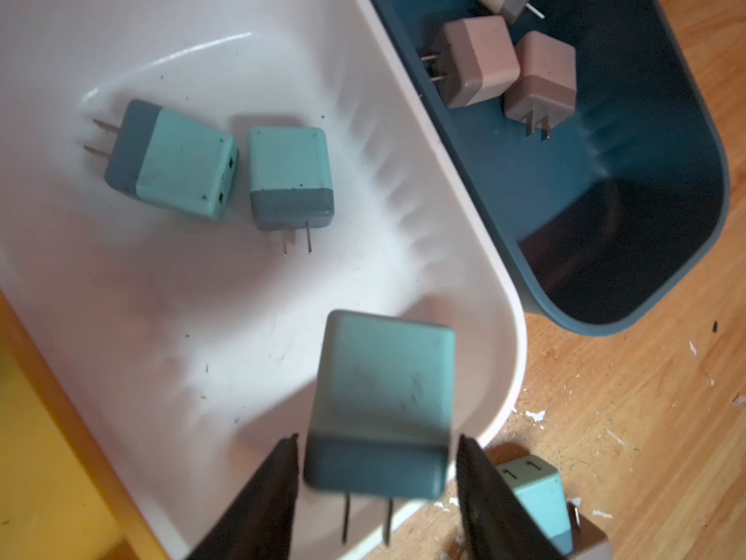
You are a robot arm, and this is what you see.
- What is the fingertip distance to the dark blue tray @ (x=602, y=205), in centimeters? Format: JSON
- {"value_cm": 25.2}
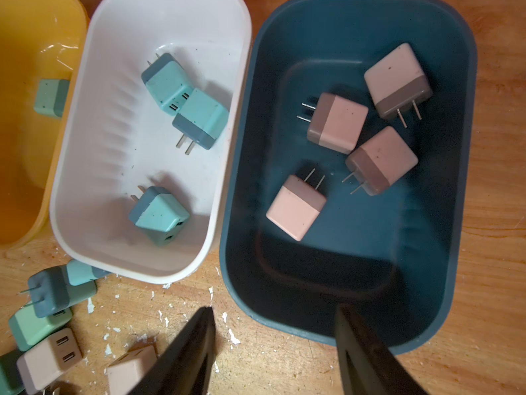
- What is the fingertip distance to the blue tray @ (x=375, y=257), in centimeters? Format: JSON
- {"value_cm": 15.4}
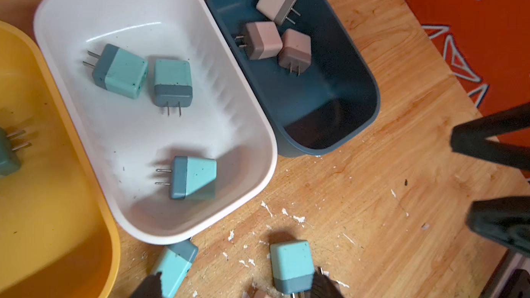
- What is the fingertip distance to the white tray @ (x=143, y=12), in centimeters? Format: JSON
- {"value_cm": 30.3}
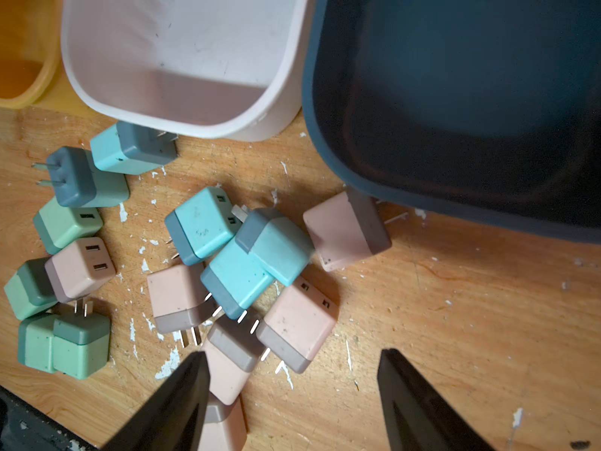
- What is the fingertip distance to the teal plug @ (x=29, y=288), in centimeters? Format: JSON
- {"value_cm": 28.6}
